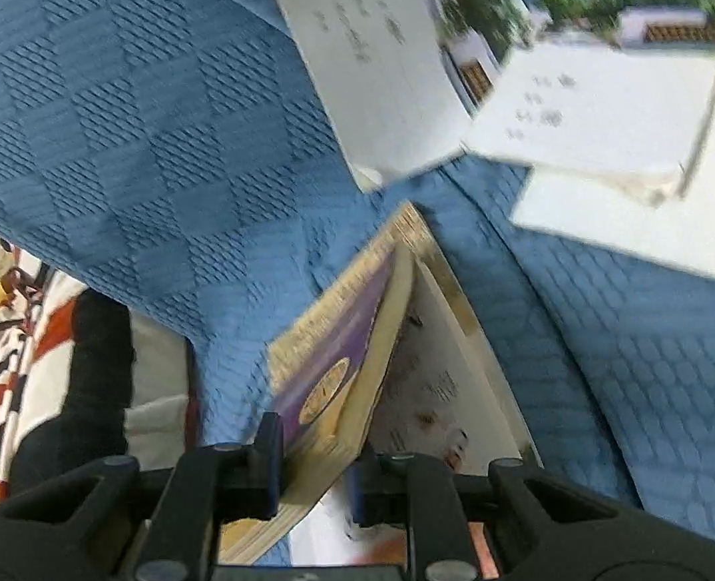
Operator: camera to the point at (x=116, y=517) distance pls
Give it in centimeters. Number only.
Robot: 6.7
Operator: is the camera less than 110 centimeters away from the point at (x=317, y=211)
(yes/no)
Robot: Yes
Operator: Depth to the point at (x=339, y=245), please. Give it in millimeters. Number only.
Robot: 426
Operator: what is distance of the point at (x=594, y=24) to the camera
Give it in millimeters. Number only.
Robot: 283
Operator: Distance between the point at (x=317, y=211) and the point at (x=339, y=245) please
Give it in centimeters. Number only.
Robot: 5.4
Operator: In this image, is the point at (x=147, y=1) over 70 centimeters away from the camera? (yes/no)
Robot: No
